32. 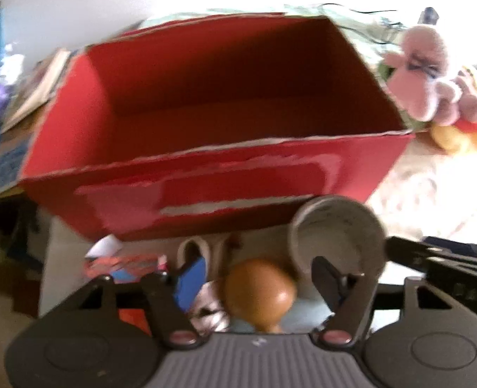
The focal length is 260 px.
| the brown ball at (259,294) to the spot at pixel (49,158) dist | 21.1 cm |
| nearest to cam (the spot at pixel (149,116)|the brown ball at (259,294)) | The brown ball at (259,294) |
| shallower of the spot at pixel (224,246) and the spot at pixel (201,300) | The spot at pixel (201,300) |
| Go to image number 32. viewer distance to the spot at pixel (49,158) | 18.7 cm |
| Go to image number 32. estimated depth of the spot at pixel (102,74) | 27.3 cm |
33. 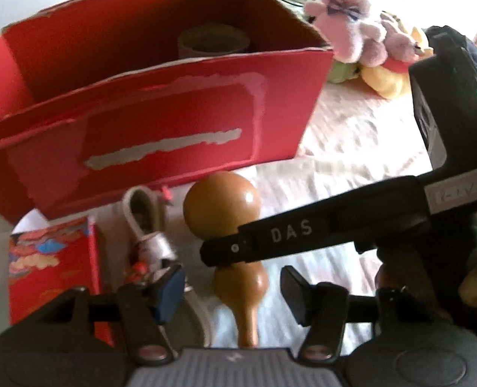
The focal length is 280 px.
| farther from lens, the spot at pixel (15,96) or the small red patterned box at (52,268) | The spot at pixel (15,96) |
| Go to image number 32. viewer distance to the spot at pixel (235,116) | 32.5 cm |
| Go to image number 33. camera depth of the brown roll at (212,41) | 30.9 cm |
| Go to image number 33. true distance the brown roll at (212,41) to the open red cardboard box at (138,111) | 20.7 cm |
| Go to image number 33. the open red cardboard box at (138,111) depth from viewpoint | 15.9 cm |
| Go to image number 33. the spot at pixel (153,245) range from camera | 17.4 cm |
